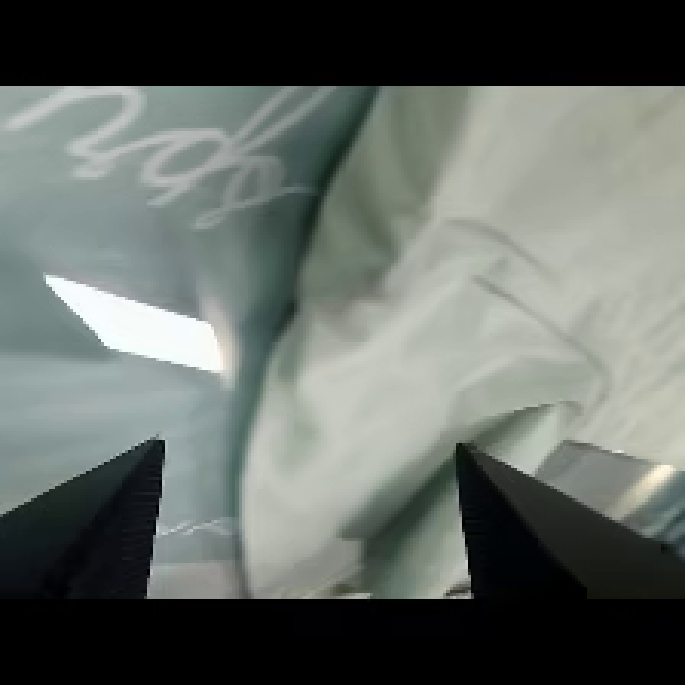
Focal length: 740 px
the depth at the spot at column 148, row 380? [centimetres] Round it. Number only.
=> 20
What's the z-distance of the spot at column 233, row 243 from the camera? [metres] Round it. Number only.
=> 0.18
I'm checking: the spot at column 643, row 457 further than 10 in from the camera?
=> yes
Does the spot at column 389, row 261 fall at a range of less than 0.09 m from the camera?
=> no
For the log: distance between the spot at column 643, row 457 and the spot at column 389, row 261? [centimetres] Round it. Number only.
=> 36
